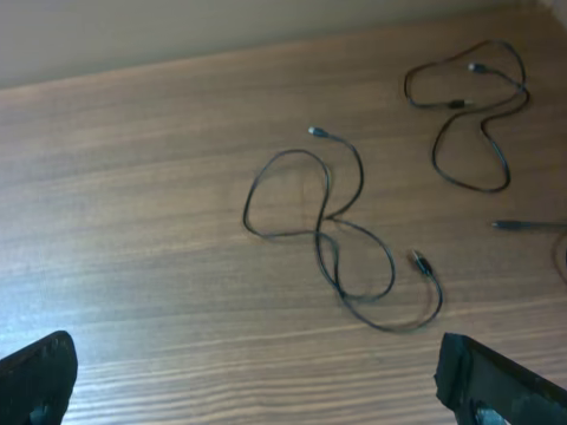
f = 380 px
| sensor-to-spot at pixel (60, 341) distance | 9 cm |
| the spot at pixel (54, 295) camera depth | 47 cm |
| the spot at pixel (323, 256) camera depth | 48 cm |
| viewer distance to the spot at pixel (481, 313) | 44 cm |
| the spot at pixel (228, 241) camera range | 50 cm |
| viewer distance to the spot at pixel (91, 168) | 57 cm |
